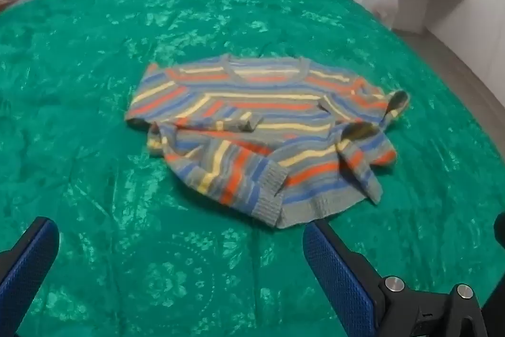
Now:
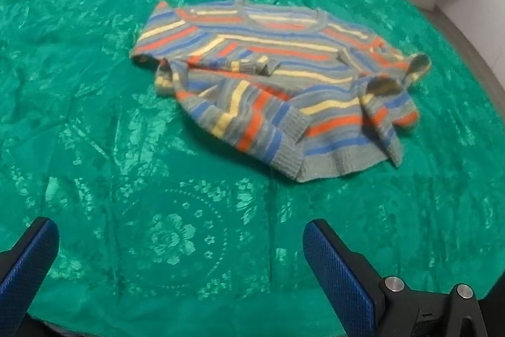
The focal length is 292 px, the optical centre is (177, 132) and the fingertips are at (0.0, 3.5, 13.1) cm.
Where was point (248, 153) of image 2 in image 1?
[231, 206]
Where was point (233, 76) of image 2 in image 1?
[217, 135]
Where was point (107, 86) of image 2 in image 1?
[104, 148]
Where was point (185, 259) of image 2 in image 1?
[179, 301]
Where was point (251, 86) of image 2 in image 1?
[232, 145]
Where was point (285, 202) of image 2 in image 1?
[267, 247]
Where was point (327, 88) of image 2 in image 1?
[305, 139]
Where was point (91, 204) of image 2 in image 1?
[94, 256]
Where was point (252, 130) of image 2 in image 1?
[232, 186]
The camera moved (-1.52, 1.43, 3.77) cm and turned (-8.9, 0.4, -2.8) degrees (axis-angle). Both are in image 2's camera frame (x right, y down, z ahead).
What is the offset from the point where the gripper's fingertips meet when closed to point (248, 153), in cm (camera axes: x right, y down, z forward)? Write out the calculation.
Same point in image 1: (231, 206)
Lens distortion: small
With the camera's turn undone = (231, 206) rotated by (8.9, -0.4, 2.8) degrees = (225, 162)
Disparity in x = 225 - 248 = -23 px
Pixels from centre = 225 - 177 = 48 px
Depth = (focal length × move right - pixels from centre × move ahead) / disparity = (292 × (-1.52) - 48 × 3.77) / (-23) = (-443.84 - 180.96) / (-23) = -624.8 / (-23) = 27.2 cm
Right of the camera ≈ 6.8 cm
Down from the camera ≈ 2.0 cm
Offset = (right, down, depth) - fingertips = (6.8, 2.0, 27.2) - (0.0, 3.5, 13.1) = (6.8, -1.5, 14.1) cm
Between the fingers? no
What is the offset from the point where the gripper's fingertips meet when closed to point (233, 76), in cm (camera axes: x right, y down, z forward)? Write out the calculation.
Same point in image 1: (217, 135)
Lens distortion: small
With the camera's turn undone = (217, 135) rotated by (8.9, -0.4, 2.8) degrees = (216, 91)
Disparity in x = 216 - 233 = -17 px
Pixels from centre = 216 - 177 = 39 px
Depth = (focal length × move right - pixels from centre × move ahead) / disparity = (292 × (-1.52) - 39 × 3.77) / (-17) = (-443.84 - 147.03) / (-17) = -590.87 / (-17) = 34.8 cm
Right of the camera = (x - centre x) × depth / focal length = (233 - 177) × 34.8 / 292 = 6.7 cm
Down from the camera = (y - centre y) × depth / focal length = (76 - 132) × 34.8 / 292 = -6.7 cm
Offset = (right, down, depth) - fingertips = (6.7, -6.7, 34.8) - (0.0, 3.5, 13.1) = (6.7, -10.2, 21.7) cm
Between the fingers? no
